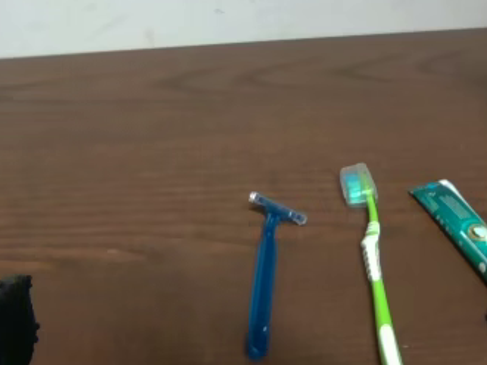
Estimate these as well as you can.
**Robot self-check: advance 10 centimeters in gripper direction; still short of the teal toothpaste tube? True or false?**
true

**I need to know whether the toothbrush at x=358, y=186 is less than 48 centimeters from the hand's fingertips. True or false?**
true

**Is the gap between the fingertips and the blue razor smaller than 30 centimeters? True or false?**
true

**From the wrist camera, does the teal toothpaste tube show up left or right of the gripper?**
right

